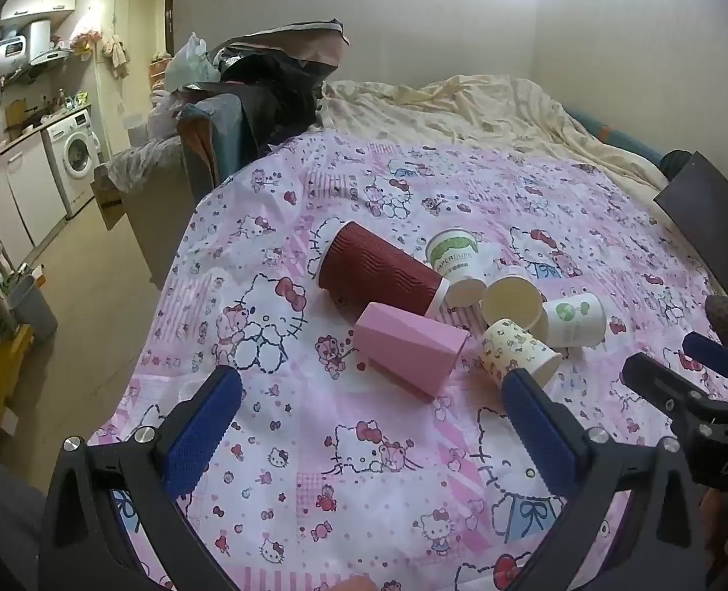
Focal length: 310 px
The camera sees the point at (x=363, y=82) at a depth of 1.346 meters.
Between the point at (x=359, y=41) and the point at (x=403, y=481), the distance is 1.761 meters.
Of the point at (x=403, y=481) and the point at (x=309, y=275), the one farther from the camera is the point at (x=309, y=275).
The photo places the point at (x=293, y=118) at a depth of 0.978 meters.
